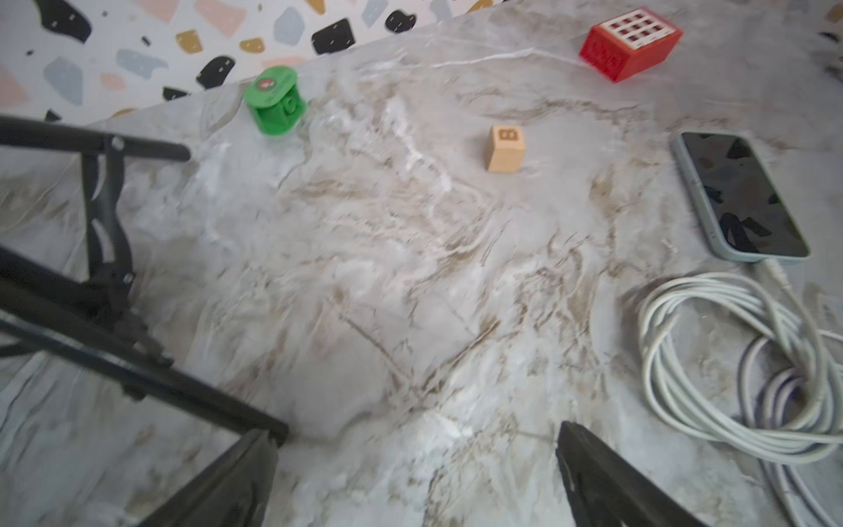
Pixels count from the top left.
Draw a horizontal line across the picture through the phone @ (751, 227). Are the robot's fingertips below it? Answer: Yes
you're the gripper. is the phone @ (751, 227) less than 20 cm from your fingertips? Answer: No
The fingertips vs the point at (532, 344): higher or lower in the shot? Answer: Lower
